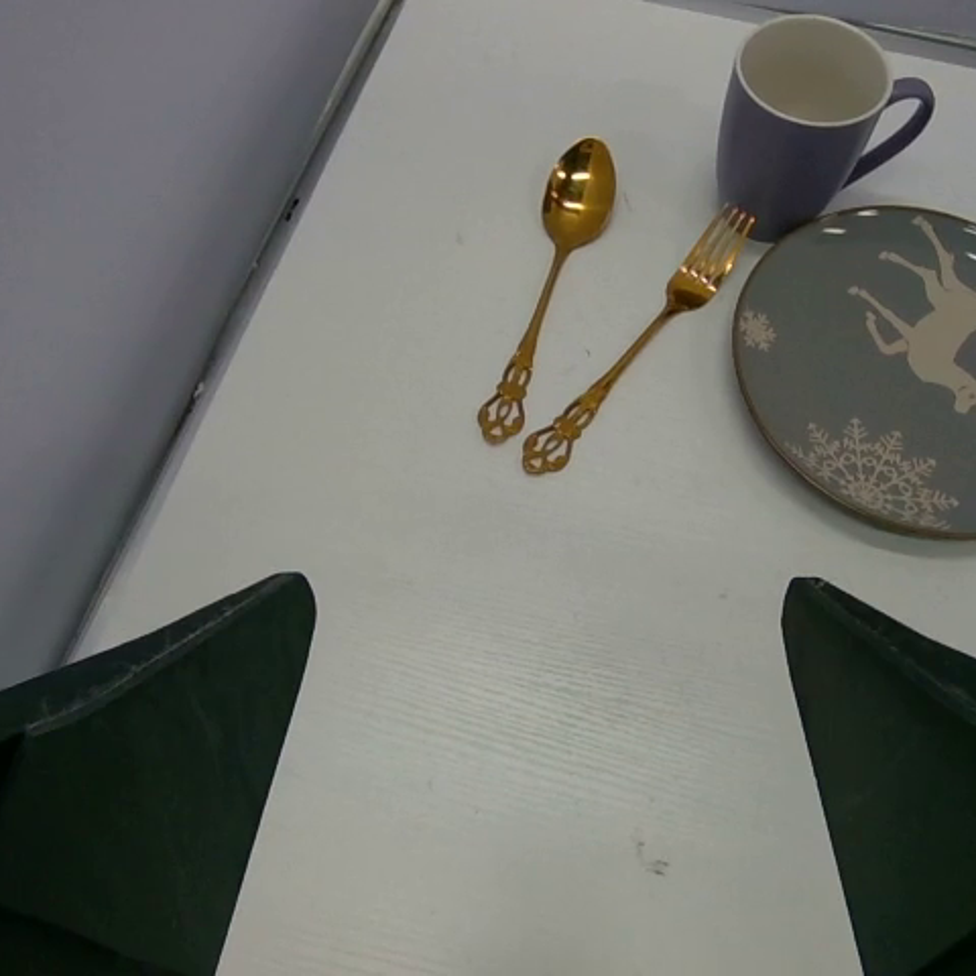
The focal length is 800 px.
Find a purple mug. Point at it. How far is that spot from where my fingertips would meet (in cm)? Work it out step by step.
Where the fingertips would meet: at (548, 591), depth ≈ 14.9 cm
Purple mug: at (814, 86), depth ≈ 43.5 cm
Forward = object depth - fingertip depth = 43.5 - 14.9 = 28.6 cm
Right of the fingertips ≈ 13.6 cm
Down from the fingertips ≈ -24.6 cm
Total distance = sqrt(forward^2 + right^2 + down^2) = sqrt(28.6^2 + 13.6^2 + (-24.6)^2) = 40.1 cm
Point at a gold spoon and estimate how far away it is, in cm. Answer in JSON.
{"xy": [574, 208], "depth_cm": 46.8}
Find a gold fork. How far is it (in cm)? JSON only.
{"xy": [547, 452], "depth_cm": 42.5}
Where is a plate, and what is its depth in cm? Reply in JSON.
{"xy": [926, 375], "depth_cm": 44.7}
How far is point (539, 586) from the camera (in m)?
0.398
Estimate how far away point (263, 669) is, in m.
0.127
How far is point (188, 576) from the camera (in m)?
0.395
